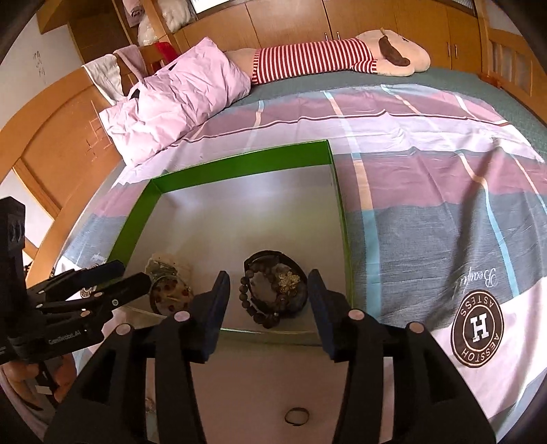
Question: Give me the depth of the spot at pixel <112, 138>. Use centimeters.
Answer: 52.9 centimeters

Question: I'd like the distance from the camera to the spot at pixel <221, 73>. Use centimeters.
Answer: 58.7 centimeters

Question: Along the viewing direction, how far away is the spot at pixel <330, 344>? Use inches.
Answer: 2.6 inches

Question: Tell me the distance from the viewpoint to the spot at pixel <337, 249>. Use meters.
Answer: 0.215 meters

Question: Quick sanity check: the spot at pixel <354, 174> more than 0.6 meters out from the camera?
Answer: no

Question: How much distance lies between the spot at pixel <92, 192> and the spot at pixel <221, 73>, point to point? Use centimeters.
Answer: 60.0 centimeters

